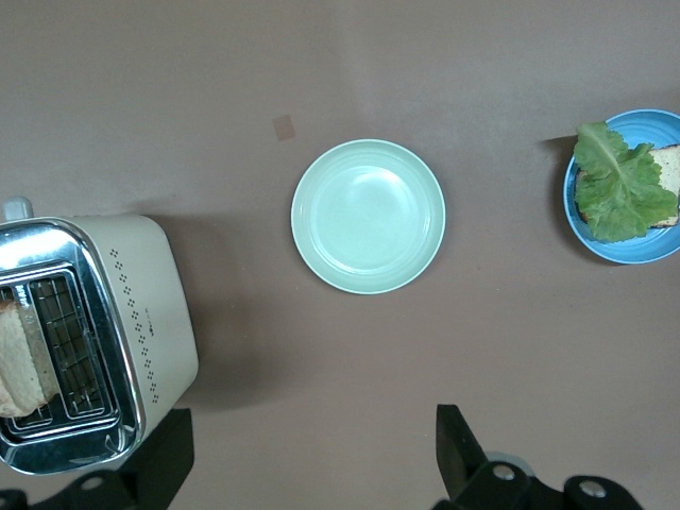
forward reach from the fingertips to the toaster at (x=96, y=278)	21.9 centimetres
Gripper-view vertical move to the toaster at (x=96, y=278)	up
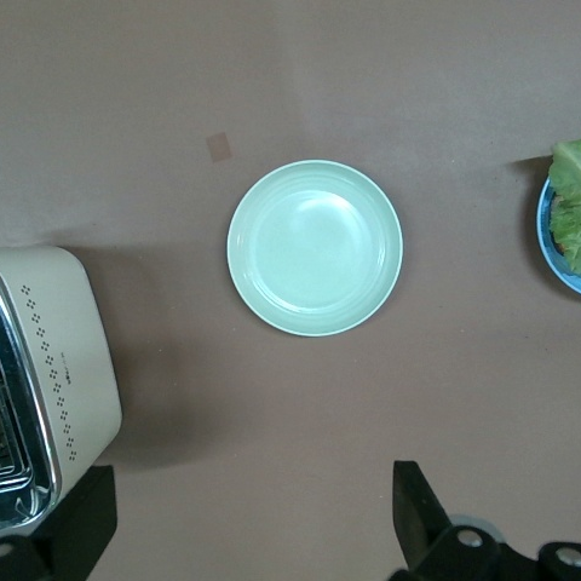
forward reach from the fingertips to the toaster at (x=5, y=320)	22.0 centimetres
Gripper-view vertical move to the toaster at (x=5, y=320)	up
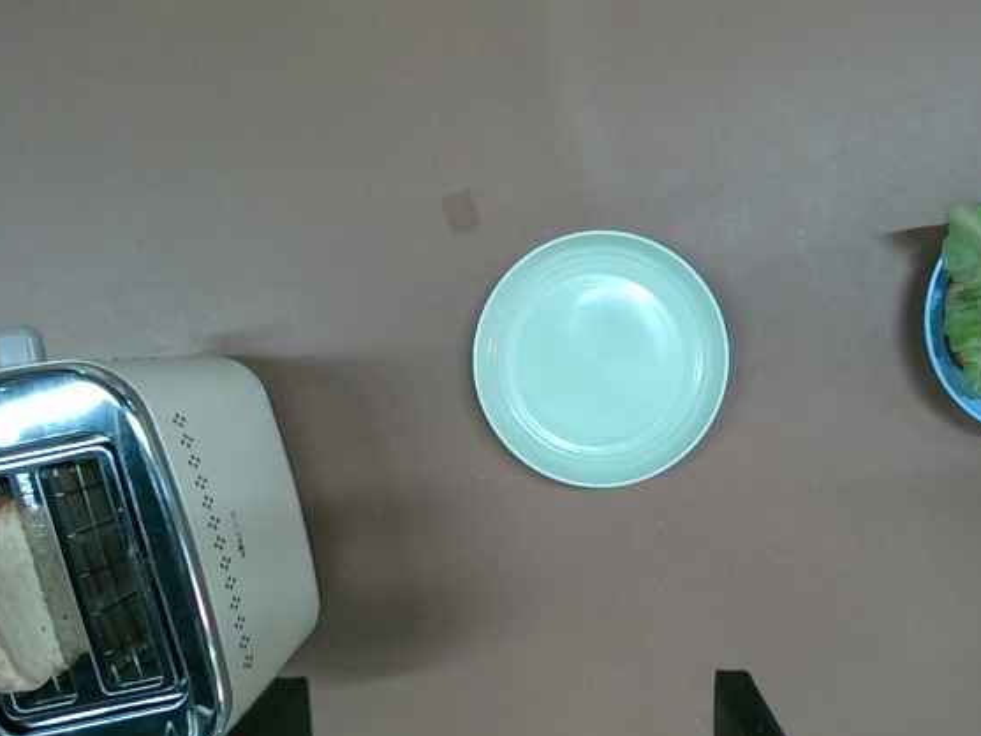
forward reach from the fingertips to the slice at (x=39, y=638)	20.8 centimetres
Gripper-view vertical move to the toaster at (x=150, y=458)	up
